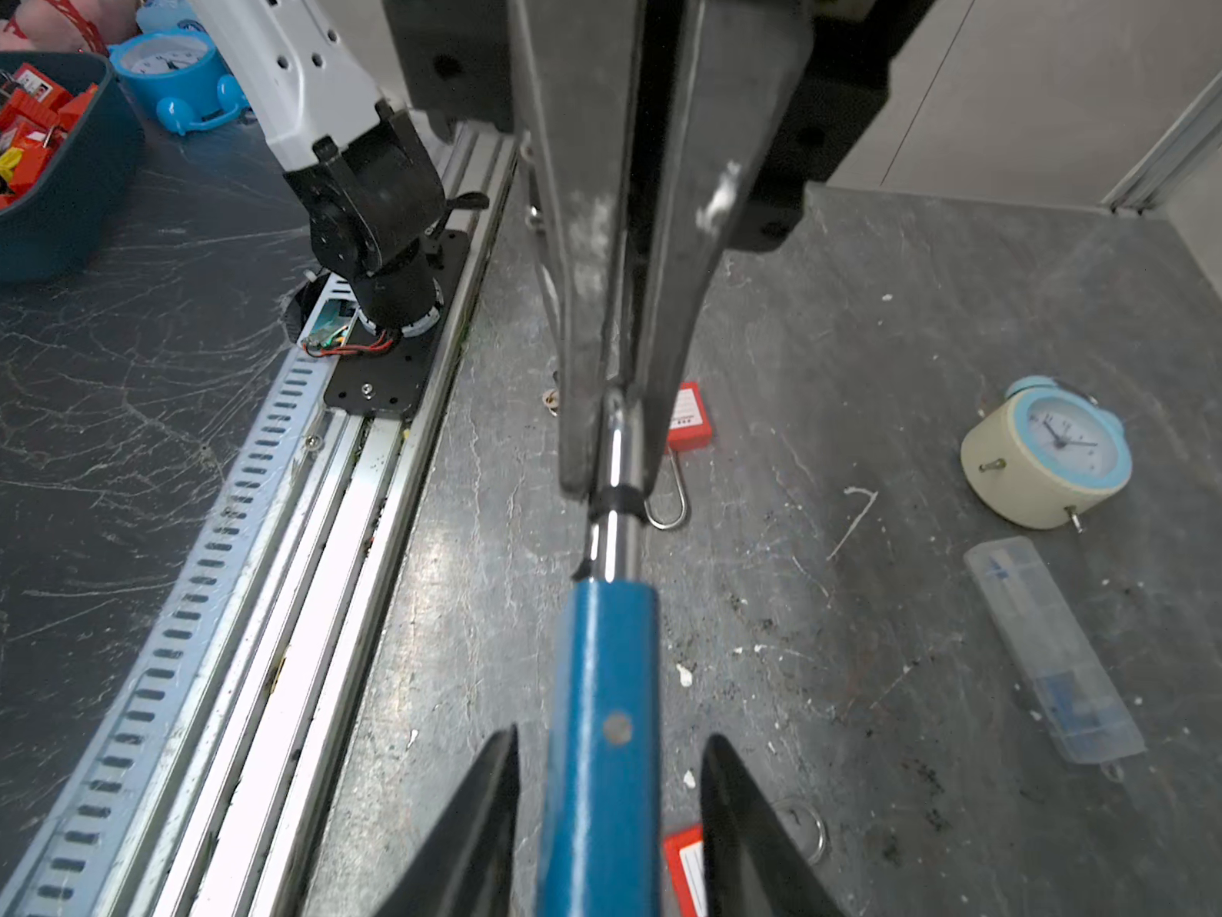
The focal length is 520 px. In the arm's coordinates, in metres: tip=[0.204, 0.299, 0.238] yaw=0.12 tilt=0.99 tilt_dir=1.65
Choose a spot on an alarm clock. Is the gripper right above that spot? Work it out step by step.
Alarm clock: pixel (1046, 455)
Going straight down, the gripper lands at: (602, 754)
Gap right in the picture ≈ 0.309 m
Gap up in the picture ≈ 0.168 m
Picture right, in the arm's axes = (cos(yaw), sin(yaw)) = (cos(0.12), sin(0.12)) = (0.993, 0.120)
Picture up, in the arm's axes = (-sin(yaw), cos(yaw)) = (-0.120, 0.993)
Move = gap right * picture right + gap up * picture up = 0.309 * (0.993, 0.120) + 0.168 * (-0.120, 0.993) = (0.287, 0.204) m
New position = tip + move = (0.204, 0.299) + (0.287, 0.204) = (0.491, 0.503) m
Distance to move = sqrt(0.287^2 + 0.204^2) = 0.352 m
Lined up (within 0.02 m)? 0.352 >= 0.02, so no
